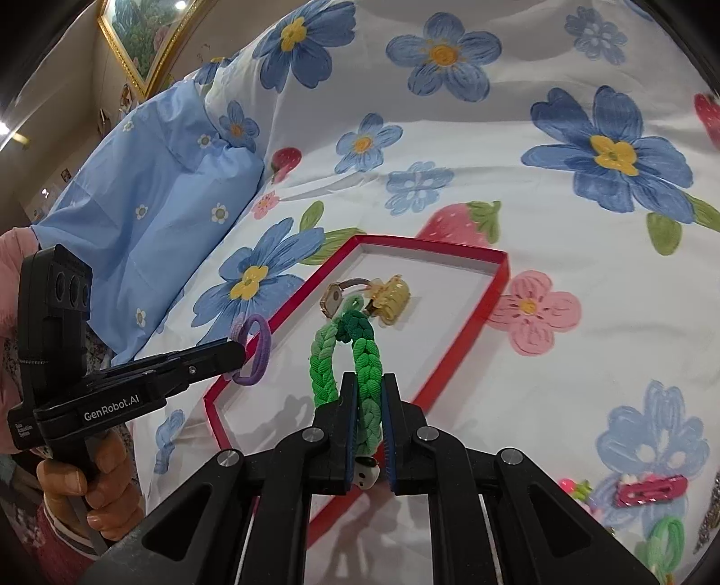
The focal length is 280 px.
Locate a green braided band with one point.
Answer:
(349,356)

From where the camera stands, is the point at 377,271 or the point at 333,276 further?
the point at 333,276

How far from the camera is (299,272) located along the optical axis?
375mm

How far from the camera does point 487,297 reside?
0.199 meters

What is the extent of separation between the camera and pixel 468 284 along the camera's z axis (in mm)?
243

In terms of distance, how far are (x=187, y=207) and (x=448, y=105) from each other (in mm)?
606

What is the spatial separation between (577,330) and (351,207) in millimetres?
364

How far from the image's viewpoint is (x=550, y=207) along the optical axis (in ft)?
0.773

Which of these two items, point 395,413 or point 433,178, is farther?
point 433,178

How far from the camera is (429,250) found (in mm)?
279

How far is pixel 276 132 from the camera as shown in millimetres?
531

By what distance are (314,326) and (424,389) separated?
16.5cm

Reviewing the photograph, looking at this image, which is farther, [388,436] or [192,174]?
[192,174]

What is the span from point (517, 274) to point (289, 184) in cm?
51.5

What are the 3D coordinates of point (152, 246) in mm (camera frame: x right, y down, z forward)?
(-514, -151, 510)

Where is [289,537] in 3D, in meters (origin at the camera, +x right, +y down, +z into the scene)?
(-0.016, 0.047, 0.041)

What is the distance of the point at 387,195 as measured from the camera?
405mm

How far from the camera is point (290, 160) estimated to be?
575 mm
